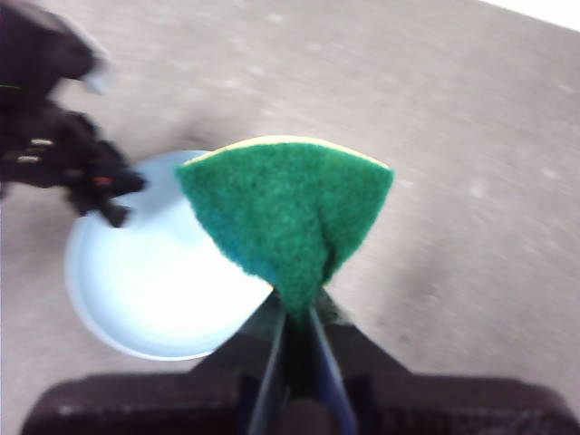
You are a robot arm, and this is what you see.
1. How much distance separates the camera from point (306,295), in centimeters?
around 11.1 centimeters
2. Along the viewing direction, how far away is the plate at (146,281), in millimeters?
around 375 millimeters
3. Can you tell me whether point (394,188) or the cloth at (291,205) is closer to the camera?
the cloth at (291,205)
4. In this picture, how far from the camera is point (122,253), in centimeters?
around 38.7 centimeters
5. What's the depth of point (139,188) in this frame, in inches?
around 14.8 inches
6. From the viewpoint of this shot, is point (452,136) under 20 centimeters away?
no
